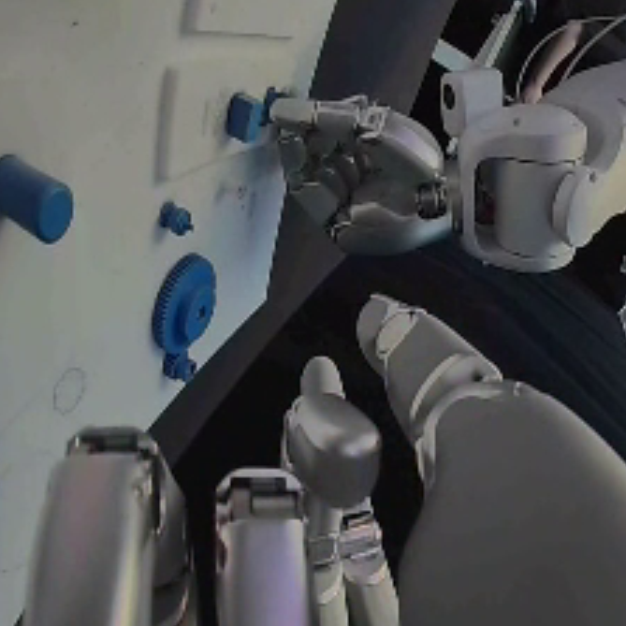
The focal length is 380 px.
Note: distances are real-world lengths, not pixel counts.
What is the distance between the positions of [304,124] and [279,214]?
0.448 ft

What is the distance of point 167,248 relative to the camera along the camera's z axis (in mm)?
255

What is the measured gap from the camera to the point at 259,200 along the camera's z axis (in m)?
0.351

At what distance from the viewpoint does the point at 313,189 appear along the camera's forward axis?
0.313 meters

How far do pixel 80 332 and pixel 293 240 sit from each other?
328mm

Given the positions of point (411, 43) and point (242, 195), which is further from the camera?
point (411, 43)

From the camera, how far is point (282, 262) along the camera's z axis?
0.502 meters

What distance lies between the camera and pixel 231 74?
22.8 cm

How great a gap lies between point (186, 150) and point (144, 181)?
2.8 cm

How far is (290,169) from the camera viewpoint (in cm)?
32.0

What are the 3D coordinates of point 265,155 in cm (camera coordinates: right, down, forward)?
(-4.2, -10.6, 32.3)

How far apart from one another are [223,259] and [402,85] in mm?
423

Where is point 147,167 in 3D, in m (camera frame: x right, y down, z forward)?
(-0.093, -0.068, 0.208)

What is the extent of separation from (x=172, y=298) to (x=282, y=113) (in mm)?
125

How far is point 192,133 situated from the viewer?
22.0cm

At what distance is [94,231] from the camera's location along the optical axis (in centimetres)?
18.9

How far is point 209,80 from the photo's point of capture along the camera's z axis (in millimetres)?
214

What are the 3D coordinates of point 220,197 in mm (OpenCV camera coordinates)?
(-71, -71, 292)

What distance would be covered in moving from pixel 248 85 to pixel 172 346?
153mm
